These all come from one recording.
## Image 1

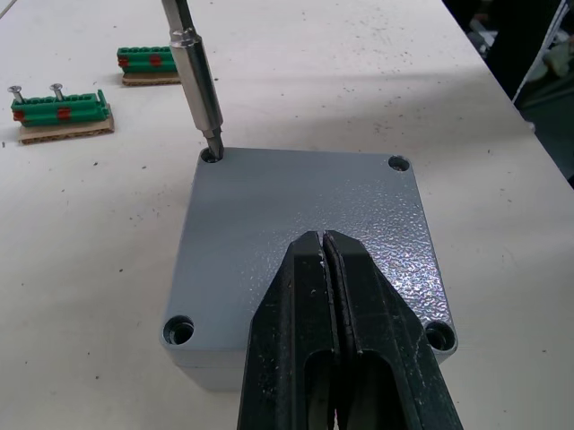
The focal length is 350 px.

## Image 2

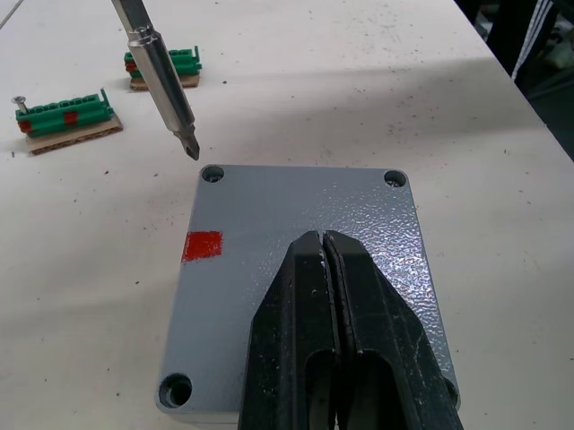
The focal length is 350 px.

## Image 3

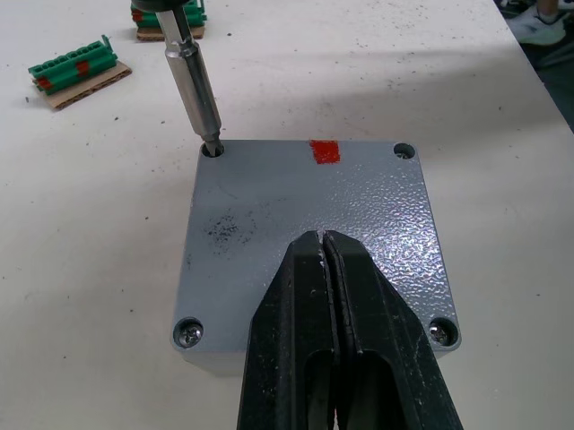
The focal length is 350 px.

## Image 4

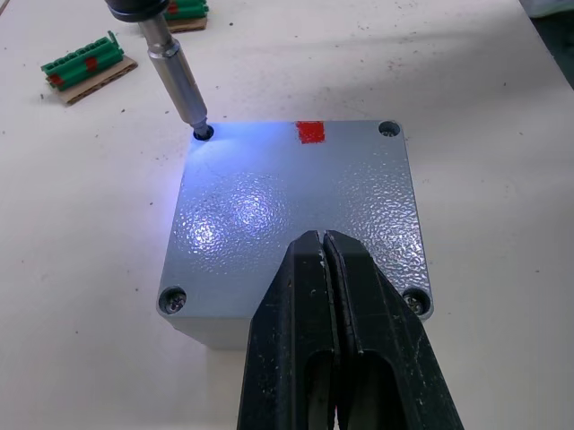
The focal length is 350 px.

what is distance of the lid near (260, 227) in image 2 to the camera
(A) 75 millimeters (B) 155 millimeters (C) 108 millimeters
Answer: C
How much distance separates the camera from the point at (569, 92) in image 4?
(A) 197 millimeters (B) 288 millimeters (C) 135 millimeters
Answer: A
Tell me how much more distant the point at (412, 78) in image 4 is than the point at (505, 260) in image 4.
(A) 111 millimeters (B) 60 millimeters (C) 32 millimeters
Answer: B
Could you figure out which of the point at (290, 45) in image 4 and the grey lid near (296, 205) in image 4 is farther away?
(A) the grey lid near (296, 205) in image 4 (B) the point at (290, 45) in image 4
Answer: B
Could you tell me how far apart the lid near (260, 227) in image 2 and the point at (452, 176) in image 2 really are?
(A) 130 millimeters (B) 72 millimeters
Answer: A
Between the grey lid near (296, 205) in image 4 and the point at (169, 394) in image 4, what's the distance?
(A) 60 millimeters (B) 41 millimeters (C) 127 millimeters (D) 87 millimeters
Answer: D
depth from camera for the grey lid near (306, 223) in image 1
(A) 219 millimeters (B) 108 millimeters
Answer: B
